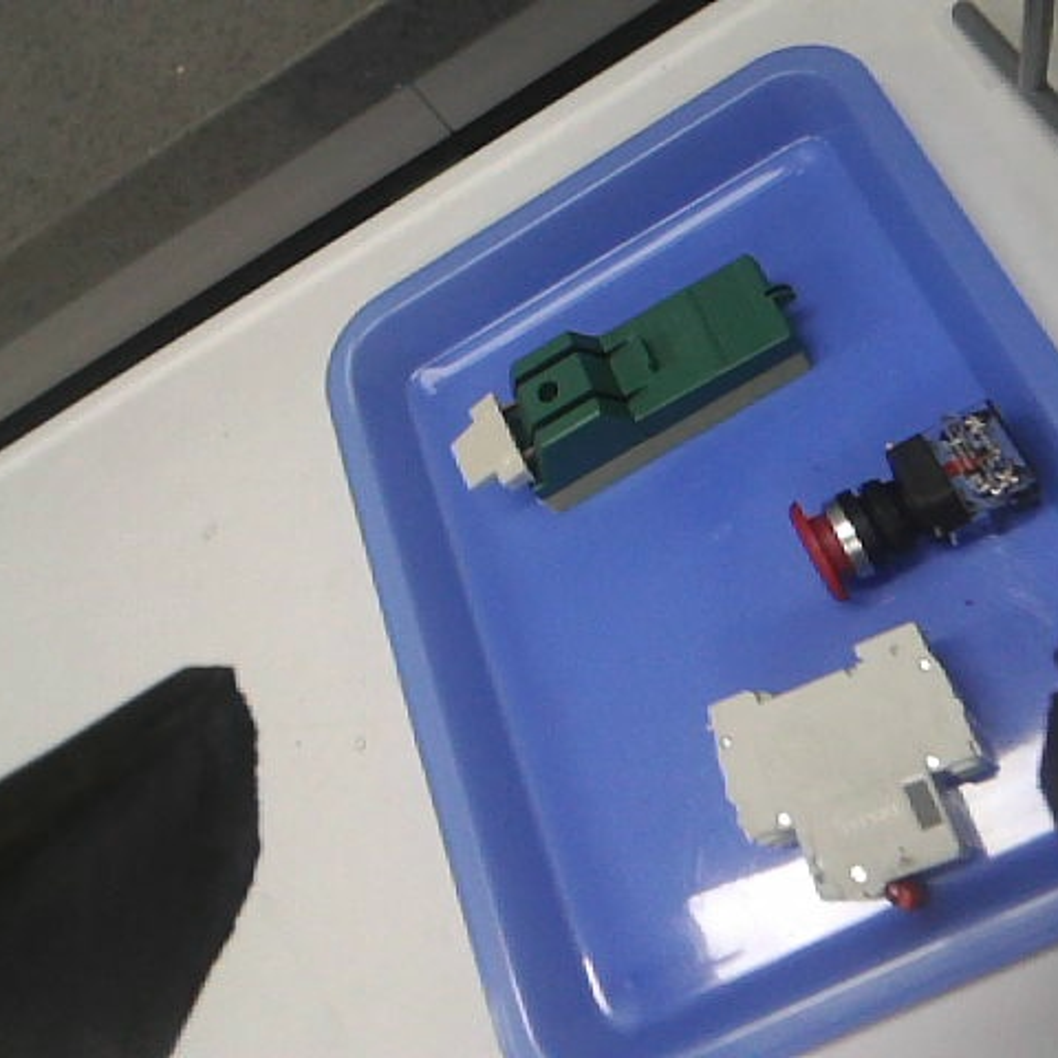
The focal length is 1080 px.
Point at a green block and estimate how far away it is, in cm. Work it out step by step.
Location: (607, 402)
Edge pixels: (520, 446), (790, 291)
Size in pixels = sqrt((790 - 520)^2 + (446 - 291)^2) = 311 px
True size: about 11.7 cm
Depth = focal length * true size / size in pixels = 1080 * 11.7 / 311 = 40.6 cm
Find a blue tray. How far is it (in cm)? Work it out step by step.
Location: (567, 644)
Edge pixels: (493, 225), (964, 978)
Size in pixels = sqrt((964 - 493)^2 + (978 - 225)^2) = 888 px
True size: about 33.5 cm
Depth = focal length * true size / size in pixels = 1080 * 33.5 / 888 = 40.7 cm
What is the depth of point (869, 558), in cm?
35.4
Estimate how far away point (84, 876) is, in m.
0.08
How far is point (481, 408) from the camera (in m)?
0.42
